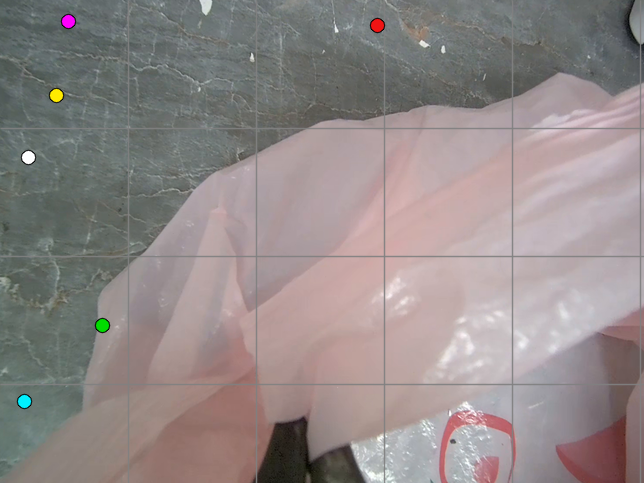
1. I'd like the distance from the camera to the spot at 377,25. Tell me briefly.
About 17.3 centimetres from the camera.
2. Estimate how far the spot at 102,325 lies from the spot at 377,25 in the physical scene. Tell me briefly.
Close to 20.7 centimetres.
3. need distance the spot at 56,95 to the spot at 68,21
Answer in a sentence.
I get 3.4 centimetres.
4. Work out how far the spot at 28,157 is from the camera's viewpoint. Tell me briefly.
Looks like 11.7 centimetres.
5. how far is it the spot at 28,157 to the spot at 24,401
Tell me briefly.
Best guess: 9.2 centimetres.
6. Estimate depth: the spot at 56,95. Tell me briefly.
Approximately 12.1 centimetres.
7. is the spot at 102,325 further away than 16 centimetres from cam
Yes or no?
No
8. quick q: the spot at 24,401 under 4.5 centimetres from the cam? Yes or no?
No
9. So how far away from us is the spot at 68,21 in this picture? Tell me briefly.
Somewhere near 12.5 centimetres.
